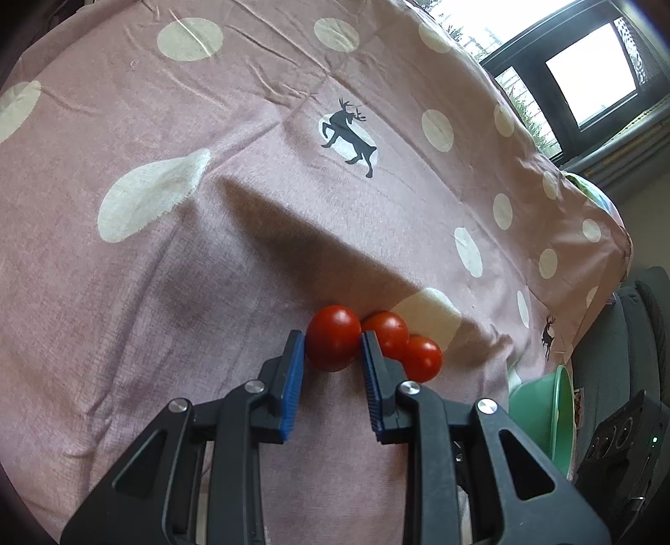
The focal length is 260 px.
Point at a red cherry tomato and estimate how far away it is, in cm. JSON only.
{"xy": [333, 330], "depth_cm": 11.3}
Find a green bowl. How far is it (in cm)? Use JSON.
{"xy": [536, 407], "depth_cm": 16.3}
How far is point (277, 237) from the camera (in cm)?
11.9
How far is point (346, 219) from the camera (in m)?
0.152
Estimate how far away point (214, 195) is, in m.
0.100
